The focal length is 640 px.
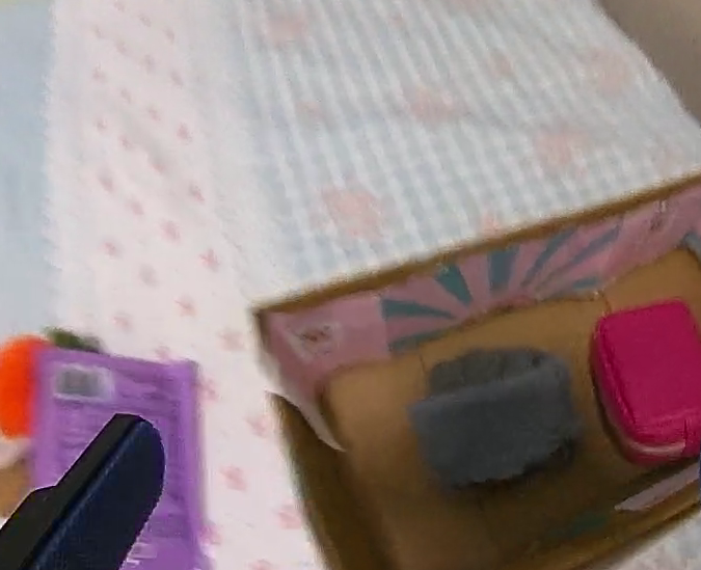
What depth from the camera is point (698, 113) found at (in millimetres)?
665

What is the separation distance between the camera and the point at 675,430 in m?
0.33

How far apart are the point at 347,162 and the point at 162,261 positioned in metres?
0.17

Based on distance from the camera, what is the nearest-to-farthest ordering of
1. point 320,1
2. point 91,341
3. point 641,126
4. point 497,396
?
point 497,396, point 91,341, point 641,126, point 320,1

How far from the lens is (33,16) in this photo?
0.62 metres

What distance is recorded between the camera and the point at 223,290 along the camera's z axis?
461 millimetres

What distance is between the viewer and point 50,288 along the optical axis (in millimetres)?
469

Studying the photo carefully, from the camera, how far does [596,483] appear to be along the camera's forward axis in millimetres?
360

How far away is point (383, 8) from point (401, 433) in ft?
1.38

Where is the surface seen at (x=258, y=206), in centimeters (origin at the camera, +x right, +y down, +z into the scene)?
(-7.3, -6.1, 49.3)

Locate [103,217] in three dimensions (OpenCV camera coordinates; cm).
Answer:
(-20.5, -5.3, 49.7)

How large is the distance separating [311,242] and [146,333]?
0.458 feet

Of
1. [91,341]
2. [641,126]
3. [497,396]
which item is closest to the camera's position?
[497,396]

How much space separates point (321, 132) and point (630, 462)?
352 millimetres

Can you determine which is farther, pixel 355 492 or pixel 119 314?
pixel 119 314

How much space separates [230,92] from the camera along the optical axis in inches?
21.66

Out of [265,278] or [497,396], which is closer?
[497,396]

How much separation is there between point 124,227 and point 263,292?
0.440 feet

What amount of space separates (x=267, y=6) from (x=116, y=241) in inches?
11.40

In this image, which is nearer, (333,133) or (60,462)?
(60,462)

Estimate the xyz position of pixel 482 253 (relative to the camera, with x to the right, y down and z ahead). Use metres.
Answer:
(0.075, -0.018, 0.358)

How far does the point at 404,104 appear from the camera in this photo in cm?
53.3

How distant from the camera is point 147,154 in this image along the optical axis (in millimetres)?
524
